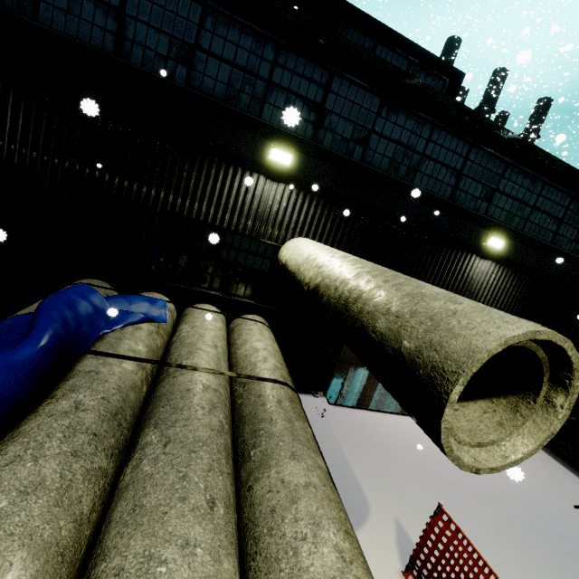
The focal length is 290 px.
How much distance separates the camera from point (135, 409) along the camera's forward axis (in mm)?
3260

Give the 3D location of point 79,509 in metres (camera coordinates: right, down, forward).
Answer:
(-1.49, 1.56, 2.05)

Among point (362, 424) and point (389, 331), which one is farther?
point (362, 424)

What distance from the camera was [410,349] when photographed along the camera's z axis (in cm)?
209

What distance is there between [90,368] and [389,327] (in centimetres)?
320

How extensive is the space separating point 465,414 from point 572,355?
85 cm

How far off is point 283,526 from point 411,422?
6.94 m

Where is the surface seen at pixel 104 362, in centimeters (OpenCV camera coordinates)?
(-216, 85, 338)

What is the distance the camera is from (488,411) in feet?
7.45

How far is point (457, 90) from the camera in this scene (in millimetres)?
9586

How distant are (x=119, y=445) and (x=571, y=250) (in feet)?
39.9

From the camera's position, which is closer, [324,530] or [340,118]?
[324,530]

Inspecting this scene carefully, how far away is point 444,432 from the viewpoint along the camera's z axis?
177 centimetres

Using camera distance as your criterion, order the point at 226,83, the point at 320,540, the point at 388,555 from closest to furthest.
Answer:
the point at 320,540
the point at 388,555
the point at 226,83

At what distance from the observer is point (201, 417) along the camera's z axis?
303 centimetres

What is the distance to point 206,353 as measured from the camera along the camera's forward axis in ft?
14.2

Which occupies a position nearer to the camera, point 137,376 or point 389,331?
point 389,331

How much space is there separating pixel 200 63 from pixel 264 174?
7.42 ft

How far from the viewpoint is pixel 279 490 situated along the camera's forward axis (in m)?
2.56

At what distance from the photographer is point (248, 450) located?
10.3 feet

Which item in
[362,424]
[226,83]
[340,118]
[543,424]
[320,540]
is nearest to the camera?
[543,424]

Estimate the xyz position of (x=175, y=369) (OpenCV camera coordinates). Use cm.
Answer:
(-152, 106, 385)

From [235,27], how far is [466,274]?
7.86 meters
